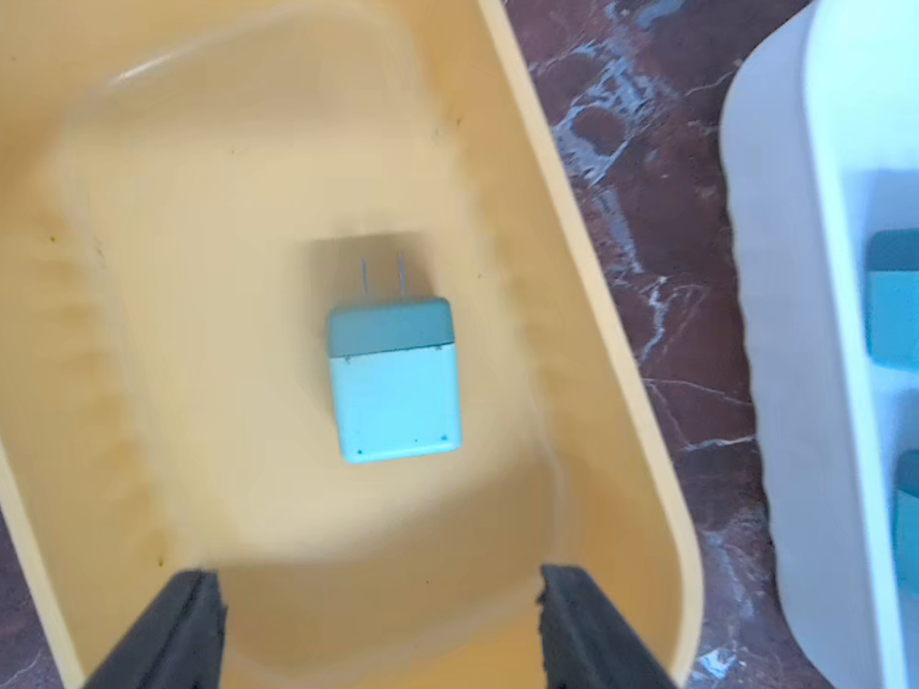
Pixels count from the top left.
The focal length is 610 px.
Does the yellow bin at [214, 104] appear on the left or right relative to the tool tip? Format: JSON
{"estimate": "left"}
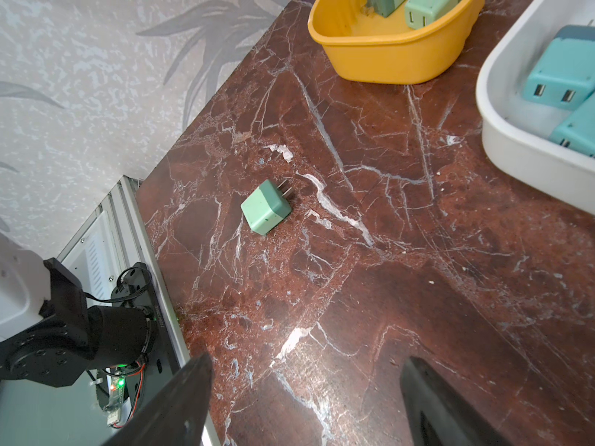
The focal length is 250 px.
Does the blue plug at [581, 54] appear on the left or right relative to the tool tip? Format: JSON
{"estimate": "right"}
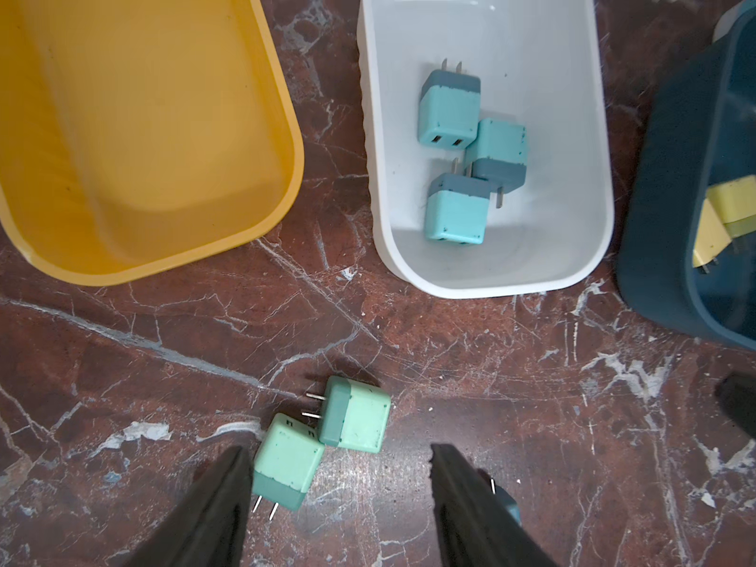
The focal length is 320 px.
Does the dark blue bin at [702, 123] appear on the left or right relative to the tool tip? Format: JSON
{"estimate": "right"}
